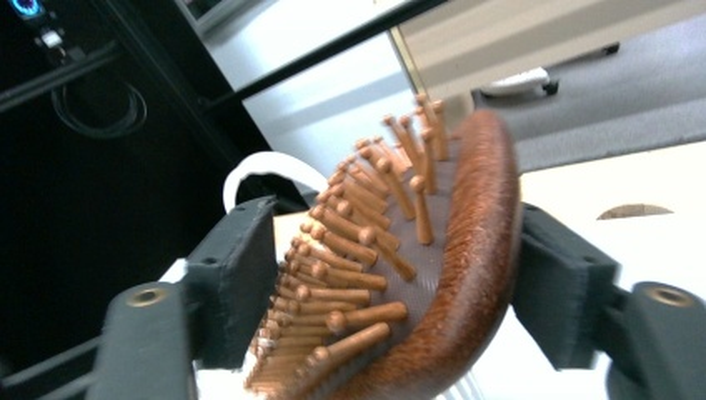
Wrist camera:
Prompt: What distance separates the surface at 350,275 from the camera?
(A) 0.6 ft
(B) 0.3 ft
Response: B

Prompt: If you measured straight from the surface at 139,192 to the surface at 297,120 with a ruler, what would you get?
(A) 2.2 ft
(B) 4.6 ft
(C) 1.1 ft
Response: A

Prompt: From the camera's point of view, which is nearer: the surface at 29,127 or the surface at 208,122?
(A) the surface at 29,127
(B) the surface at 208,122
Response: A

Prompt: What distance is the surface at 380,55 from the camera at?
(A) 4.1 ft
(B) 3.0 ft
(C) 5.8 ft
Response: A

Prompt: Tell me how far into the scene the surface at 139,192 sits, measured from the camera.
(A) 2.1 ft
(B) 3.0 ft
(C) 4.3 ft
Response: C

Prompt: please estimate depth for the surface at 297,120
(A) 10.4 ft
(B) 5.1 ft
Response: B

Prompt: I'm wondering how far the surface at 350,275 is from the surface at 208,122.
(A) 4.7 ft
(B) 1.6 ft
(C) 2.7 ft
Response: A

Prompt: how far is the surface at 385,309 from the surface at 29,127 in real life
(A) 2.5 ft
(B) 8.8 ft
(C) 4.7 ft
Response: C

